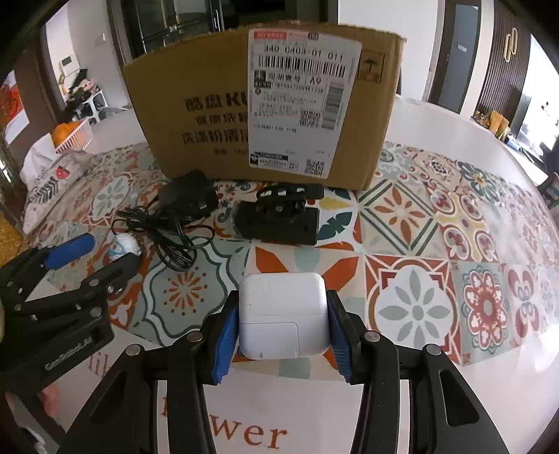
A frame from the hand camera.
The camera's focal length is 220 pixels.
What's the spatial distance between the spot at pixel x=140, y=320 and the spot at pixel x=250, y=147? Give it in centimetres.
Approximately 18 centimetres

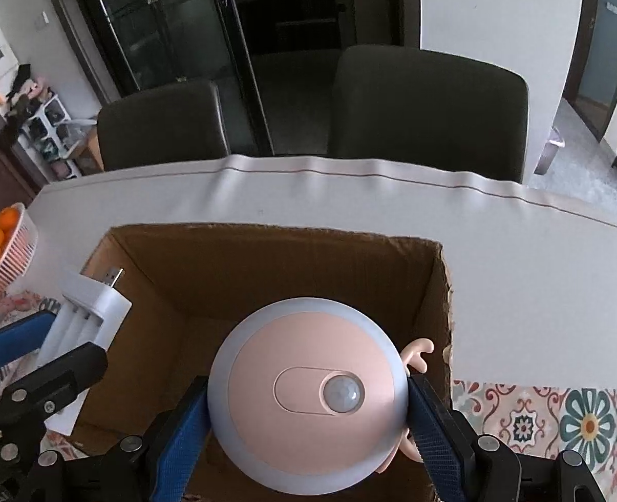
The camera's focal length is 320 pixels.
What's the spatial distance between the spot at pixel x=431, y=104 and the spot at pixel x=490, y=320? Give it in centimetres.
Approximately 41 centimetres

